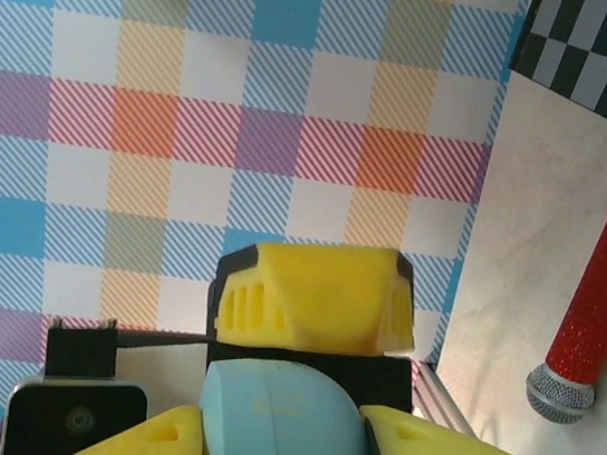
Q1. I'm trying to figure out how much farther back pixel 22,301 is than pixel 598,169. Any idea, in mm? Answer in a sentence.
A1. Pixel 22,301 is farther by 274 mm.

Q2. Along the viewing direction, how far away is pixel 265,266, in mm? Answer in a sentence.
A2. I'd estimate 117 mm.

Q3. Tell me the distance between pixel 598,169 and pixel 78,383. Answer in mm. Tell me briefly.
A3. Just about 475 mm.

